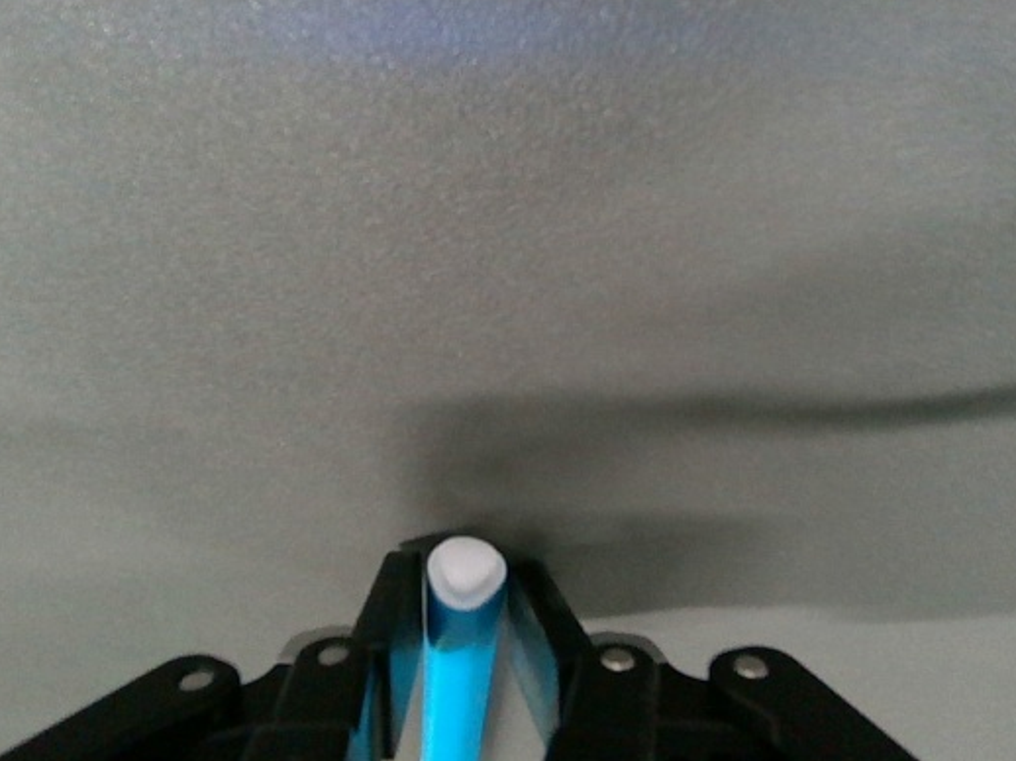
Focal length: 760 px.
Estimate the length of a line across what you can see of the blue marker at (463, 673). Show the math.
Real size ≈ 1.4 cm
Endpoints: (425, 673), (490, 674)
Apparent size = √((490 − 425)² + (674 − 673)²) = 65 px
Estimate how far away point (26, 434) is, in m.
0.150
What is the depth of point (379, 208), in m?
0.103
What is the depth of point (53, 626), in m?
0.202
